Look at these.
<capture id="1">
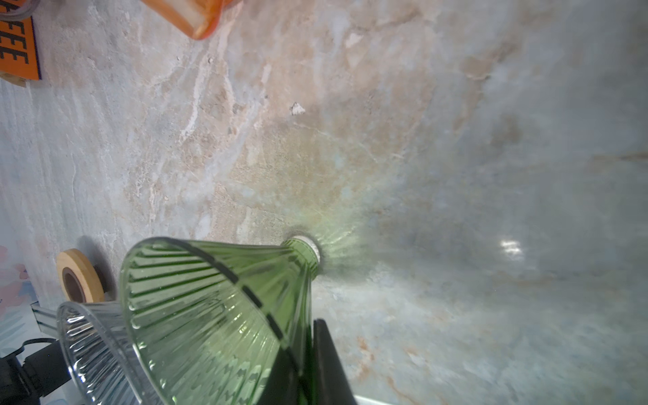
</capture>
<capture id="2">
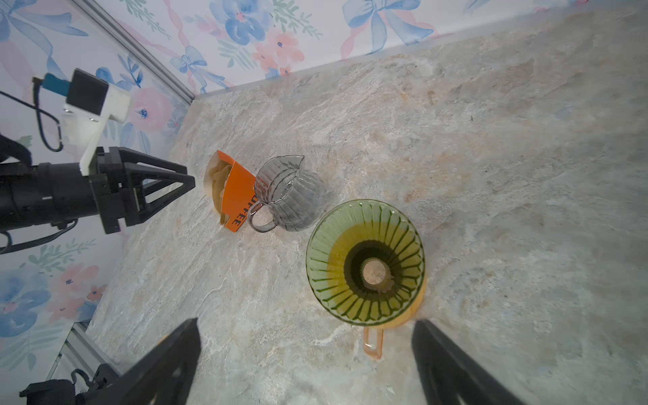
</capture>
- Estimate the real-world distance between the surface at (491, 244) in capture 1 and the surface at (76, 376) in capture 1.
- 28.3 cm.
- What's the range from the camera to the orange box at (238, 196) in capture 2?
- 41.6 cm.
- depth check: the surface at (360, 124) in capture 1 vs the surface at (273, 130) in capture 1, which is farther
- The surface at (273, 130) in capture 1.
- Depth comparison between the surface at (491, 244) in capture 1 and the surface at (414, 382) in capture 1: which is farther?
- The surface at (414, 382) in capture 1.
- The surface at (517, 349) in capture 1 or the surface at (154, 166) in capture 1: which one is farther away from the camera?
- The surface at (154, 166) in capture 1.
